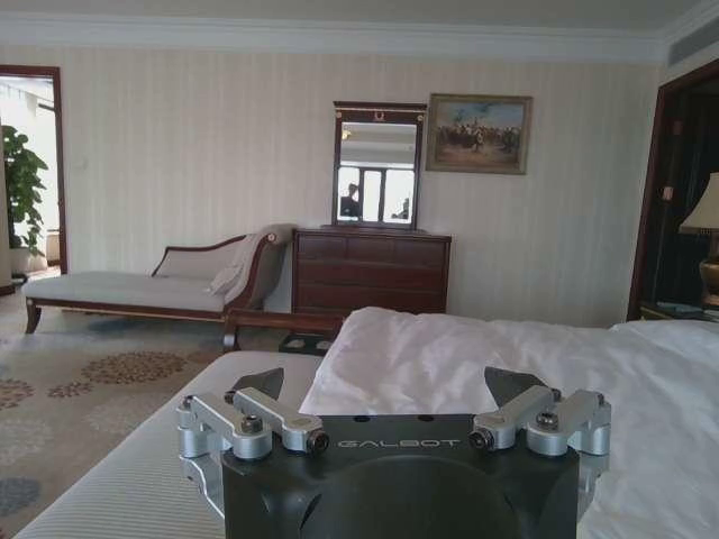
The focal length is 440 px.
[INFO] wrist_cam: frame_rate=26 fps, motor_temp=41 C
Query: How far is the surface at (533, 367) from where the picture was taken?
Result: 1.19m
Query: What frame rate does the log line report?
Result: 26 fps
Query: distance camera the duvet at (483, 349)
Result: 1.29m
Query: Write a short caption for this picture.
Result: A robot gripper faces a bed with rumpled white bedding in a carpeted bedroom.
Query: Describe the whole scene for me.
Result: This is a bedroom seen from above a gripper, with a bed covered in white bedding in front of it. Against the far wall are a chaise longue and a dark wooden chest of drawers with a mirror, and a picture hangs beside them. A leafy plant shows through a doorway on the left, and a lamp stands at the right edge.
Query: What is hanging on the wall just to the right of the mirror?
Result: a framed painting
